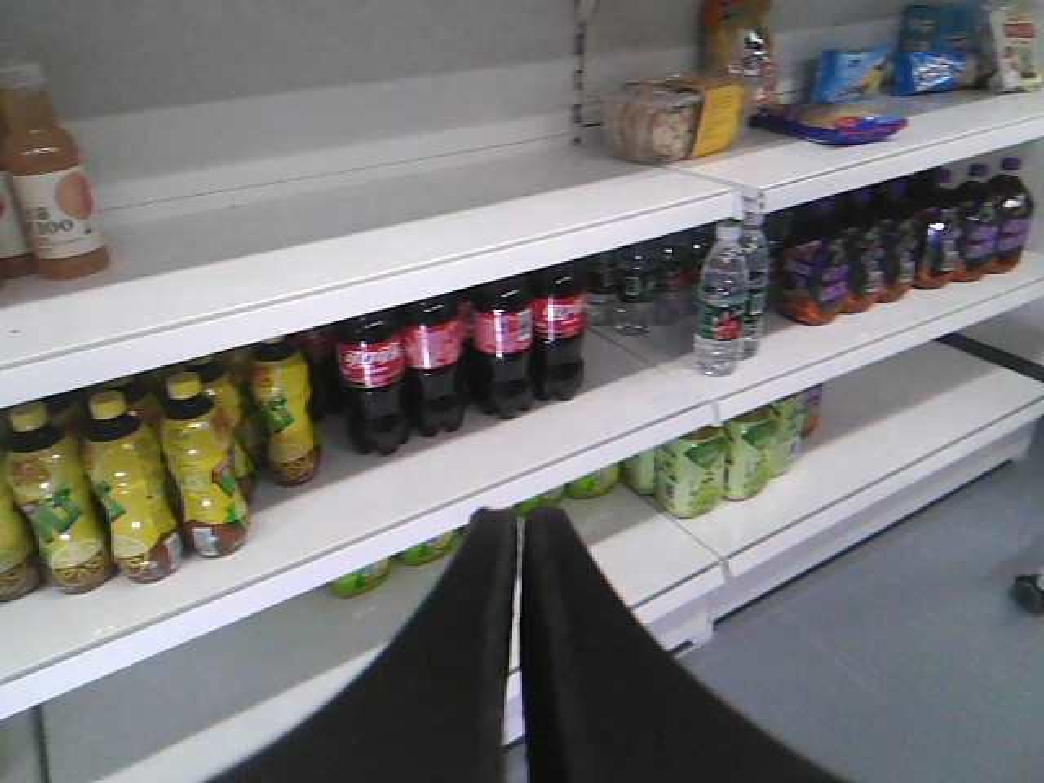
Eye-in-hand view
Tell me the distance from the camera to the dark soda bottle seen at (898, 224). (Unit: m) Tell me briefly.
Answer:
Maybe 1.321 meters.
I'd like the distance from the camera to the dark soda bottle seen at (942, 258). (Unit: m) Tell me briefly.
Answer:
I'd say 1.397 meters.
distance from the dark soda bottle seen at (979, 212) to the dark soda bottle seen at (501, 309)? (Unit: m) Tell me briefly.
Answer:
It comes to 0.914 meters.
